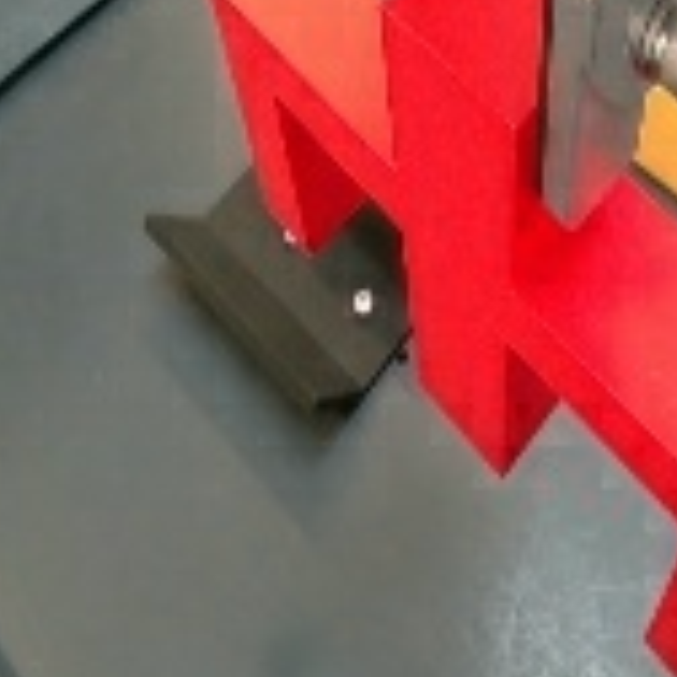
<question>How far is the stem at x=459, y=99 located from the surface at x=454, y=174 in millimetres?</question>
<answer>about 16 millimetres</answer>
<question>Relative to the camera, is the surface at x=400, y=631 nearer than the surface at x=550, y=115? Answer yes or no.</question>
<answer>no</answer>
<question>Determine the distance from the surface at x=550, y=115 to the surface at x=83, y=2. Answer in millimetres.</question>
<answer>about 470 millimetres</answer>
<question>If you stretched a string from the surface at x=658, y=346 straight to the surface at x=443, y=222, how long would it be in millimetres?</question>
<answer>about 45 millimetres</answer>
